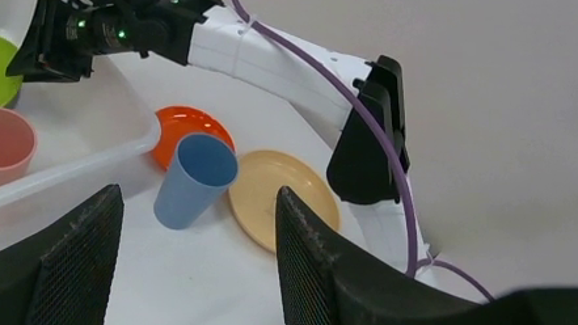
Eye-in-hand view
Given the orange plate @ column 180, row 119 and the blue cup @ column 203, row 169, return the one farther from the camera. Tell me briefly.
The orange plate is more distant.

What is the true length of the blue cup @ column 203, row 169, not its size in pixels? Tell me briefly.
close to 0.135m

Does the width of the blue cup @ column 203, row 169 exceed 0.04m? Return a boolean.
true

